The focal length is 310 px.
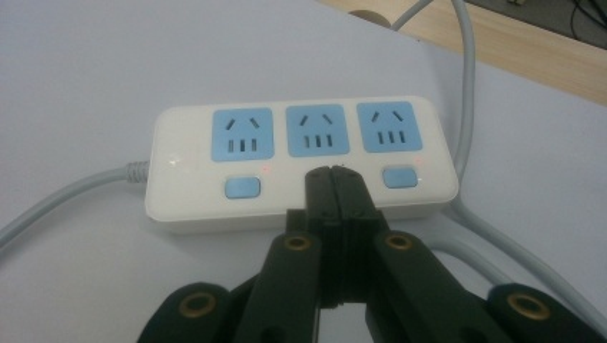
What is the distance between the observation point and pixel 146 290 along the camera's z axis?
6.54 inches

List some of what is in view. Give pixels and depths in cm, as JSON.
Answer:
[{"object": "strip", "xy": [301, 165], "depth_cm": 16.8}]

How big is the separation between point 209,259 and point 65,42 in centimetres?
21.1

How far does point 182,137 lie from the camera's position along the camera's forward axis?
173mm

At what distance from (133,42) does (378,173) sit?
215 mm

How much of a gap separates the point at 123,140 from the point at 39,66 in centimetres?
9.9

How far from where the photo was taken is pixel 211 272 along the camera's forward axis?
171 mm

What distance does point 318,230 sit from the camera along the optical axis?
0.083 meters

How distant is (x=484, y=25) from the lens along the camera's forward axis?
0.295 meters

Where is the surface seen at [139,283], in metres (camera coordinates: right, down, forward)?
(-0.088, 0.061, 0.167)

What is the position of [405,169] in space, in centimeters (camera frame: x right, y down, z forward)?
(5.6, -0.1, 16.9)

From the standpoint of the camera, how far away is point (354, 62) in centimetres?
24.1

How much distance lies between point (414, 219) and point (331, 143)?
0.226 ft

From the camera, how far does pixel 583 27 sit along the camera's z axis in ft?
4.069

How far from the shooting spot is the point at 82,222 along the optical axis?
0.180m

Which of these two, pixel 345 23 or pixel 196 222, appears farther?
pixel 345 23

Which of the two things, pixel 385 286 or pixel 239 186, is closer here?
pixel 385 286

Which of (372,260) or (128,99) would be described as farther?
(128,99)
